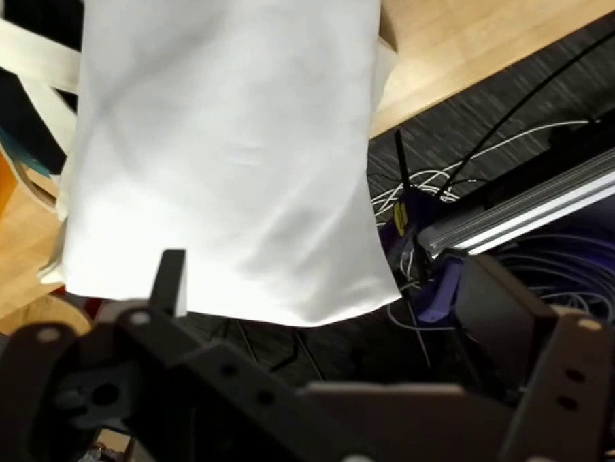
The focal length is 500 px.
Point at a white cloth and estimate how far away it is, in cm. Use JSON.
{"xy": [232, 75], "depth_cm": 26.3}
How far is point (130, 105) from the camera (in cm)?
26.4
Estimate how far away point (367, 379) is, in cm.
278.4
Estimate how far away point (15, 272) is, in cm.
69.5
